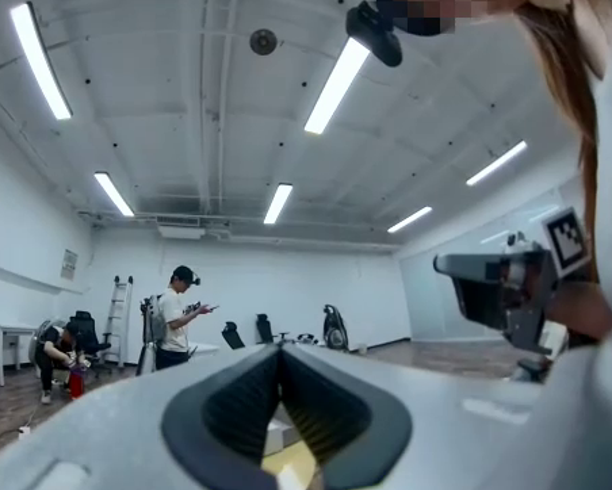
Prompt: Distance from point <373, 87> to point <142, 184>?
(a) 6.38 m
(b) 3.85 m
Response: b

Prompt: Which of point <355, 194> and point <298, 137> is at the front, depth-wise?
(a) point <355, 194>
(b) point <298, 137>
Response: b

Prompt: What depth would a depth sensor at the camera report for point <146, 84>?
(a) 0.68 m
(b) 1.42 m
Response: b

